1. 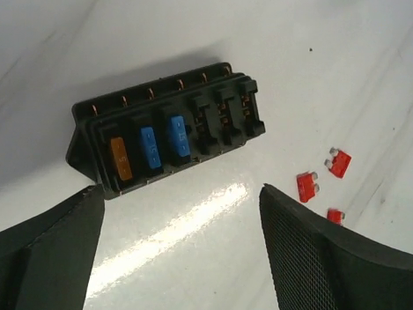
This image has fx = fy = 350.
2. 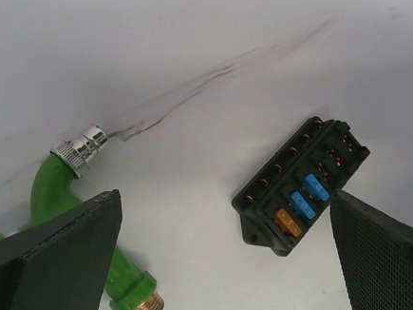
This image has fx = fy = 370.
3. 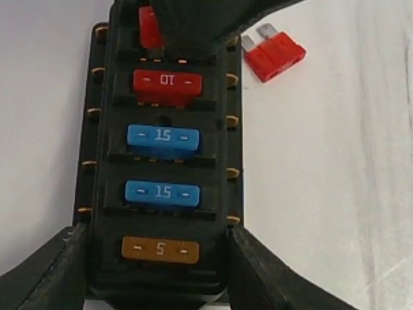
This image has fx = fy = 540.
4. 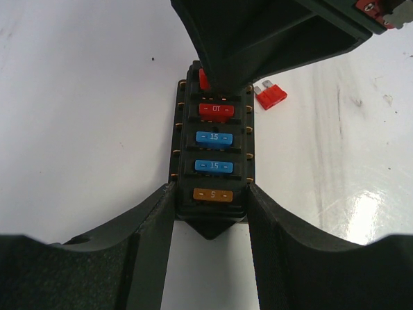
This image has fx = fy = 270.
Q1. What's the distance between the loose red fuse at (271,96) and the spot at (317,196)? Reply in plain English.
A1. The vector from the loose red fuse at (271,96) to the spot at (317,196) has a length of 7.4 centimeters.

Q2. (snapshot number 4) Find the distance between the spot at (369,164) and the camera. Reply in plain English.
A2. The spot at (369,164) is at a depth of 17.9 centimeters.

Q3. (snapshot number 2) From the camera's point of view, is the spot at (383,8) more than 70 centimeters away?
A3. nope

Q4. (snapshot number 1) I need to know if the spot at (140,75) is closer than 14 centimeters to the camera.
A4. nope

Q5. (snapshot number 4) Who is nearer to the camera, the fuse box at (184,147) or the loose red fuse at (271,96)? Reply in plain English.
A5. The fuse box at (184,147) and the loose red fuse at (271,96) differ in depth, and the closer of them is the fuse box.

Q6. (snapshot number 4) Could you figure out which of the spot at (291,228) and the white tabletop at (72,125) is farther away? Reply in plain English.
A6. Between the spot at (291,228) and the white tabletop at (72,125), the greater distance from the camera belongs to the white tabletop at (72,125).

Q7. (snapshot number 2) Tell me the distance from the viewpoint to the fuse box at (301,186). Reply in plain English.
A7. The fuse box at (301,186) has a depth from the camera of 23.4 centimeters.

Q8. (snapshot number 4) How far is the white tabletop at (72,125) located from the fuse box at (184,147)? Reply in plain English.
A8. The straight-line distance between the white tabletop at (72,125) and the fuse box at (184,147) is 8.6 centimeters.

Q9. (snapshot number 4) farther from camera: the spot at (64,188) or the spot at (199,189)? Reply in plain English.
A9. Of the spot at (64,188) and the spot at (199,189), the one sitting further away is the spot at (64,188).

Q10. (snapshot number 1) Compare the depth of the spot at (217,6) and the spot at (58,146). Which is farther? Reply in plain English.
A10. As for the spot at (217,6) and the spot at (58,146), the farther away is the spot at (217,6).

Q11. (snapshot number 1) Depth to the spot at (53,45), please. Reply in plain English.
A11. The camera depth at the spot at (53,45) is 15.7 centimeters.

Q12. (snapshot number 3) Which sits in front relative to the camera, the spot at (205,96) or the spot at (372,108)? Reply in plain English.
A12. Of the two, the spot at (205,96) and the spot at (372,108), the one nearest the camera is the spot at (205,96).

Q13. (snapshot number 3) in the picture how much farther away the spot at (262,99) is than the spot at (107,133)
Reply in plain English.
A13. Along the optical axis, the spot at (262,99) is offset behind the spot at (107,133) by 3.9 centimeters.

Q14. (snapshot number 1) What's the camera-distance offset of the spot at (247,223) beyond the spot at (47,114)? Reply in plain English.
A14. Relative to the spot at (47,114), the spot at (247,223) is further back by 7.5 centimeters.

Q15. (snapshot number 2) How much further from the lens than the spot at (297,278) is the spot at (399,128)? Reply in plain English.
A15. From the viewpoint, the spot at (399,128) is farther than the spot at (297,278) by approximately 4.8 centimeters.

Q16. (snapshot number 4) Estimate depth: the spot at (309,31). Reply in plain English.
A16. Looking through the camera, the spot at (309,31) is about 10.1 centimeters away.

